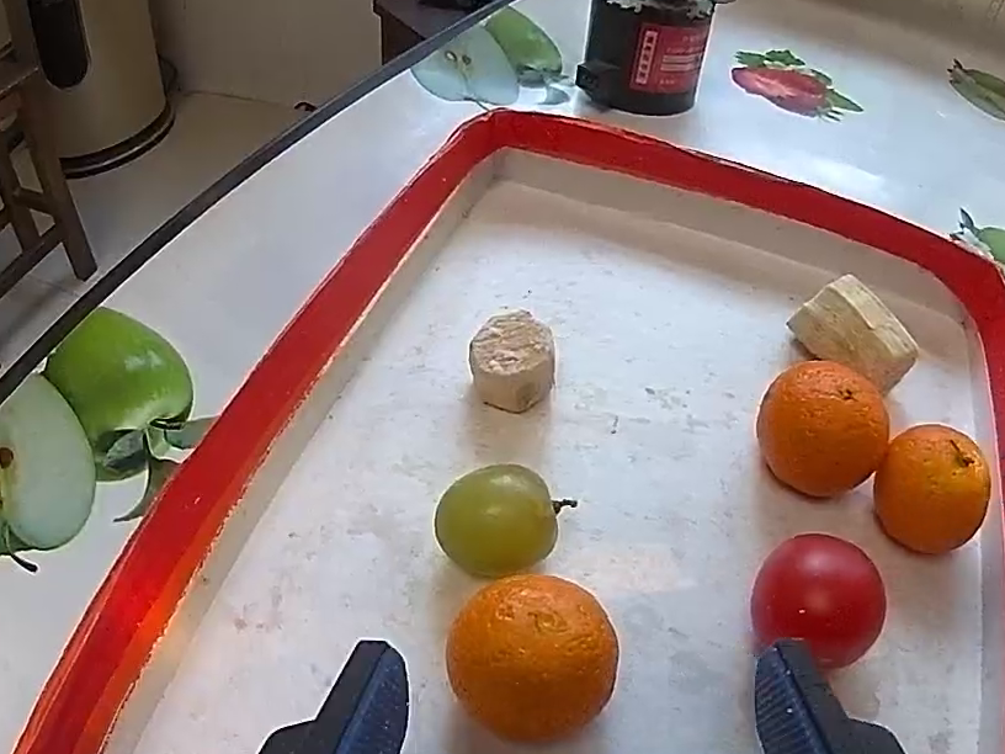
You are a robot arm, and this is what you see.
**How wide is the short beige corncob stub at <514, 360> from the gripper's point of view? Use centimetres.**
2.3 centimetres

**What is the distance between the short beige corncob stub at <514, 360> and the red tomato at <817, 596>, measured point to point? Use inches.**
3.9 inches

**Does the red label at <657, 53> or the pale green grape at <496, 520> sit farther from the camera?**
the red label

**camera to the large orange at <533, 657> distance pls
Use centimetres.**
14.1 centimetres

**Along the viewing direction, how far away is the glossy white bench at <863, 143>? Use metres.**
0.350 metres

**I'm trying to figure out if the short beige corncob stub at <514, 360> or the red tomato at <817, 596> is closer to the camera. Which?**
the red tomato

